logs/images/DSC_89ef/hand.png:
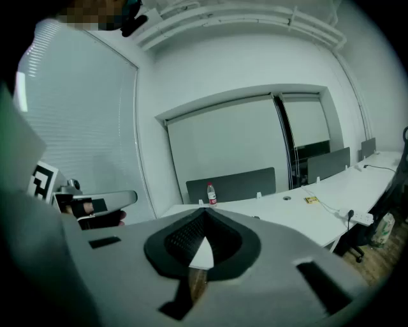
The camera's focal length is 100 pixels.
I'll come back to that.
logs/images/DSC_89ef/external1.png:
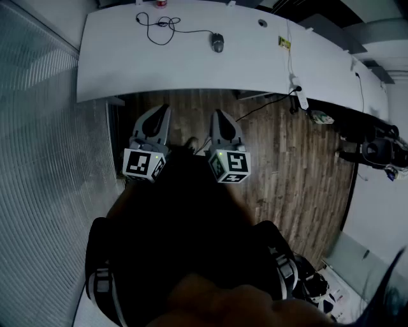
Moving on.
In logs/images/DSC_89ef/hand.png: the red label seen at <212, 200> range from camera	776 mm
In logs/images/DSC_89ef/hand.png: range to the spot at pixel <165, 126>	1155 mm
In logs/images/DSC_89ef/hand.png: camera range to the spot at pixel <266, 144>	862 mm
